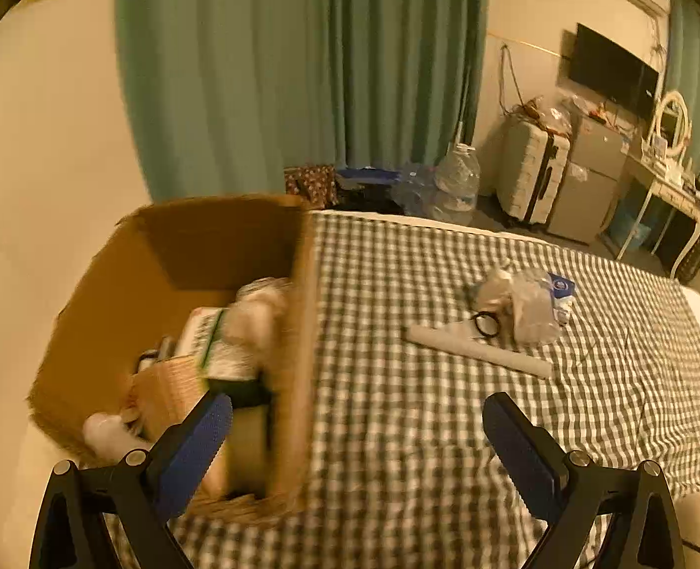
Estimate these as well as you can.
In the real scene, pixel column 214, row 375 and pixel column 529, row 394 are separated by 309 mm, point to point.
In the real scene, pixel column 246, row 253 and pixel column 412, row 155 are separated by 1795 mm, point to point.
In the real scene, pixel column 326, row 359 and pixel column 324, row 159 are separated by 1718 mm, point to point.
